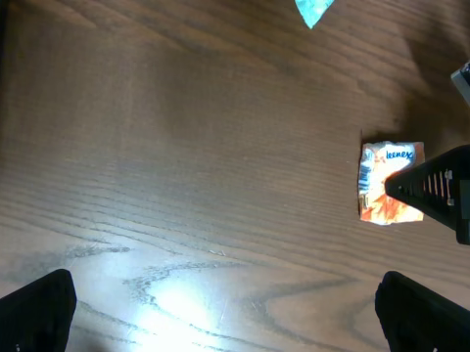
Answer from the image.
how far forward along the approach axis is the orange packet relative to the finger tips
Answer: 20.4 cm
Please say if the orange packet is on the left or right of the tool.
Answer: right
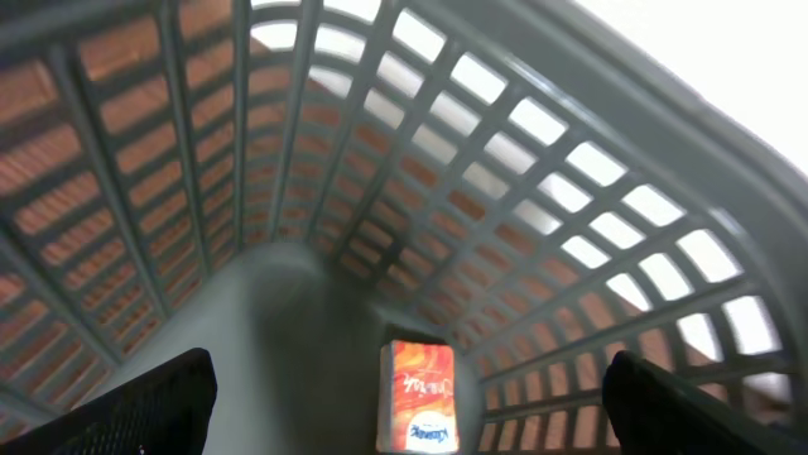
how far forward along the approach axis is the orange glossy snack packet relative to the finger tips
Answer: 13.2 cm
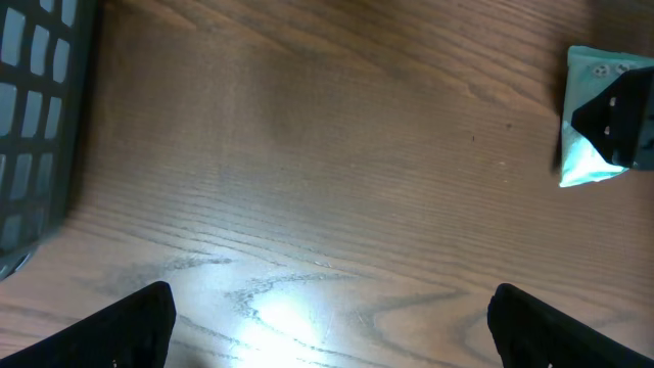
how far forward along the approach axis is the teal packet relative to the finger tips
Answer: 24.3 cm
